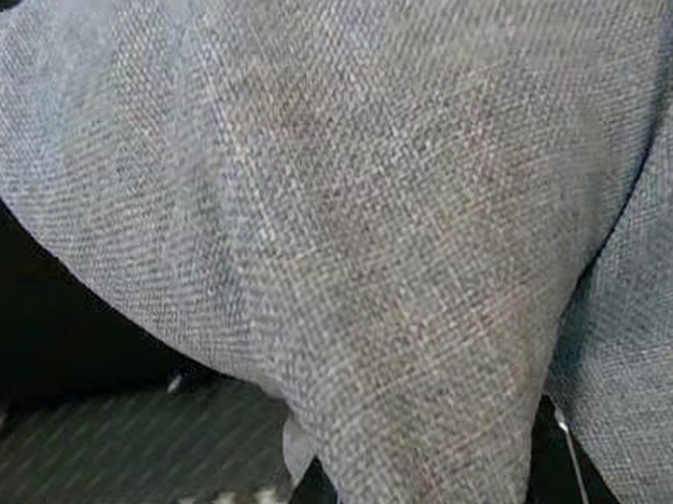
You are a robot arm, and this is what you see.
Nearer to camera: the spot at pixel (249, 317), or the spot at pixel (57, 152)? Closer: the spot at pixel (249, 317)
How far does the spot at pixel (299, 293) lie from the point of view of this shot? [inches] The spot at pixel (299, 293) sits about 2.8 inches away.
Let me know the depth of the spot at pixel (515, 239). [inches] Its depth is about 3.1 inches.
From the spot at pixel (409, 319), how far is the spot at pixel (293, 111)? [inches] Around 1.1 inches.
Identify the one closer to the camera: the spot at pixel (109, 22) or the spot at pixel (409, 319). The spot at pixel (409, 319) is nearer the lens.
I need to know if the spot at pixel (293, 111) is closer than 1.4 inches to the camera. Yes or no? No.
